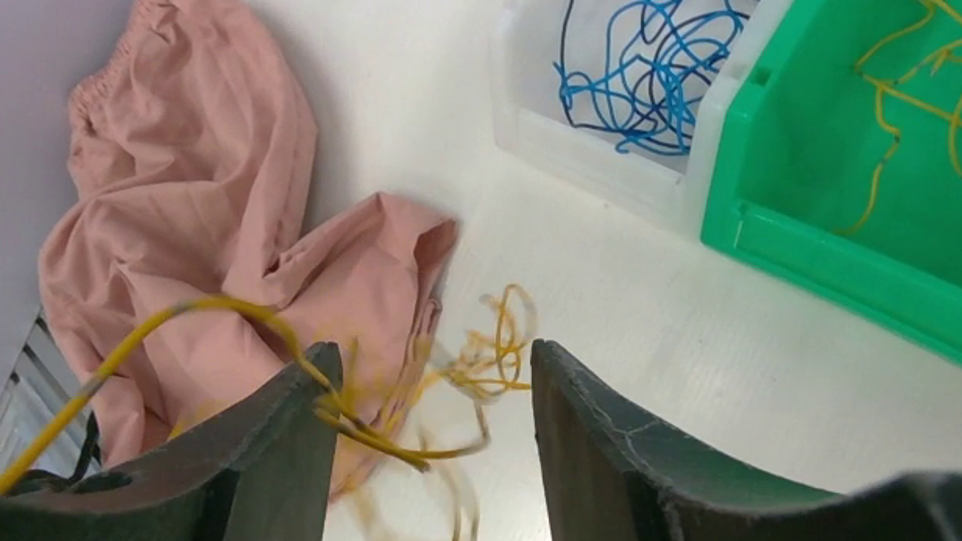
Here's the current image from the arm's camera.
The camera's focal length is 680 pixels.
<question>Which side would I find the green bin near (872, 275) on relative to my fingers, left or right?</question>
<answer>right</answer>
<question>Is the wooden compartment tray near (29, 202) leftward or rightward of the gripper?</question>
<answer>This image doesn't seem to have a wooden compartment tray in it.</answer>
